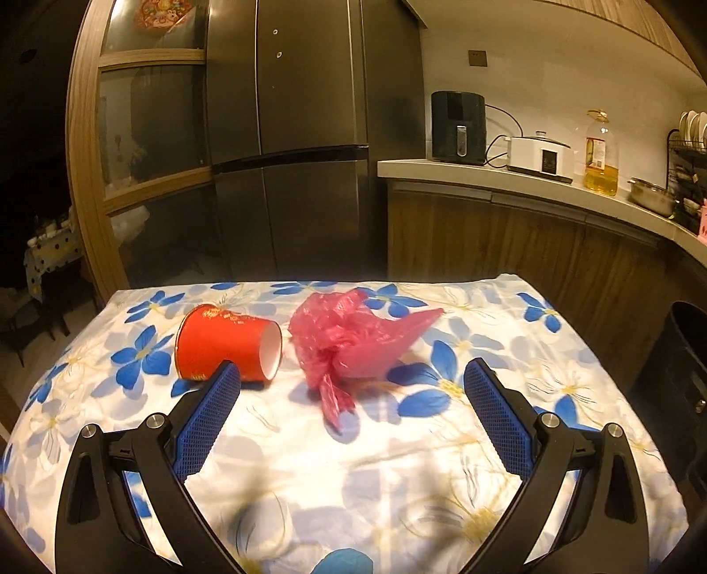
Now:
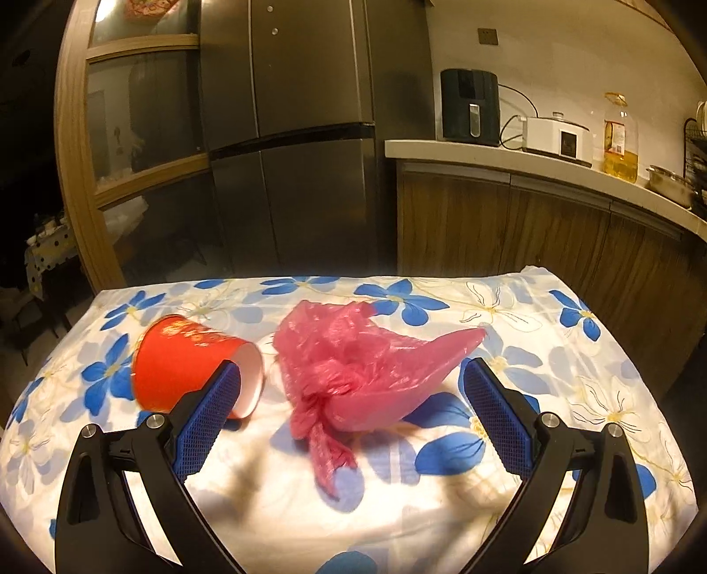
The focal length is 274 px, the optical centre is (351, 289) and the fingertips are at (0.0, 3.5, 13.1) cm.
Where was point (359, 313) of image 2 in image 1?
[357, 296]
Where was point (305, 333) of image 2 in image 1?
[317, 313]
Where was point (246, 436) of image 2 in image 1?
[269, 394]
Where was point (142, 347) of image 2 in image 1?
[185, 327]
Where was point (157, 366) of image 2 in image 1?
[200, 340]
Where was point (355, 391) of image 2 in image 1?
[354, 346]
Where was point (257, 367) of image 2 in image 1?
[278, 344]
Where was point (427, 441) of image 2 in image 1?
[406, 394]
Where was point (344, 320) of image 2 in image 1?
[346, 300]
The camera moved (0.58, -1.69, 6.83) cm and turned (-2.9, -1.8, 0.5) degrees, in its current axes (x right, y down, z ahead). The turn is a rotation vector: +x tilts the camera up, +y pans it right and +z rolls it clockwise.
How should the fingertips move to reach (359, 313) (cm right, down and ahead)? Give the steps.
Same point in image 1: (357, 296)
Lens distortion: small
Corrected for the turn = (357, 296) rotated by (2.9, 1.8, -0.5) degrees = (366, 282)
Parallax in y = 282 - 313 = -31 px
Pixels from centre = 282 - 289 = -7 px
Depth = (focal length * move down - pixels from centre * move ahead) / parallax = (274 * (-1.69) - (-7) * 6.83) / (-31) = (-463.06 - (-47.81)) / (-31) = -415.25 / (-31) = 13.4 cm
Right of the camera = (x - centre x) * depth / focal length = (359 - 351) * 13.4 / 274 = 0.4 cm
Down from the camera = (y - centre y) * depth / focal length = (313 - 289) * 13.4 / 274 = 1.2 cm
Offset = (right, down, depth) - fingertips = (0.4, 1.2, 13.4) - (0.0, 3.5, 13.1) = (0.4, -2.3, 0.3) cm
If I closed now, would that point be between the fingertips? no
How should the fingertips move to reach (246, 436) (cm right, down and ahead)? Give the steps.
Same point in image 1: (269, 394)
Lens distortion: too large to triangulate
Estimated depth: about 15.0 cm
Right of the camera: about -6.8 cm
Down from the camera: about 9.5 cm
Offset = (right, down, depth) - fingertips = (-6.8, 9.5, 15.0) - (0.0, 3.5, 13.1) = (-6.8, 6.0, 1.9) cm
If I closed now, would that point be between the fingertips? no
